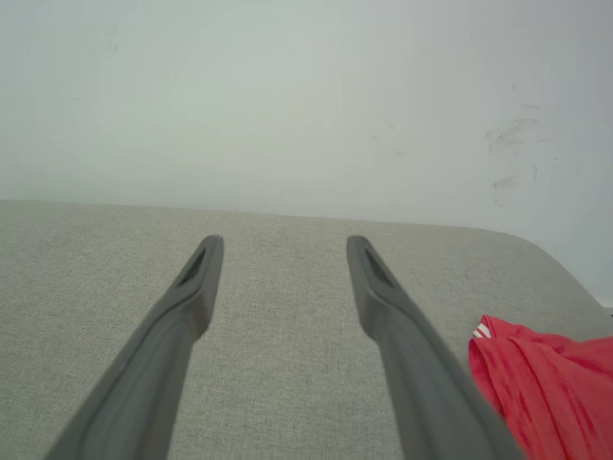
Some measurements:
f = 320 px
front-most of the spot at pixel (46, 68), the crumpled red jersey garment at (571, 390) = The crumpled red jersey garment at (571, 390)
the spot at pixel (251, 296) depth value = 33.7 centimeters
dist the spot at pixel (267, 419) to the crumpled red jersey garment at (571, 390) = 22.1 centimeters
the spot at pixel (92, 170) compared to the spot at pixel (31, 257), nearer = The spot at pixel (31, 257)
